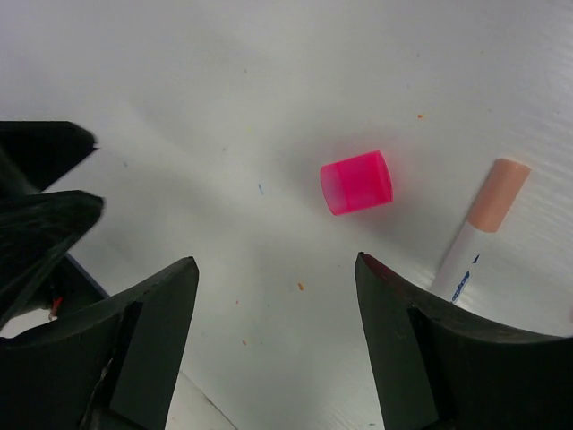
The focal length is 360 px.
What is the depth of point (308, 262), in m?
0.209
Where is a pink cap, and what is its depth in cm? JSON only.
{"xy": [356, 182], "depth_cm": 17.5}
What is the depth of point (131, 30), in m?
0.248
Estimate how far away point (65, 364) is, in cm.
6.2
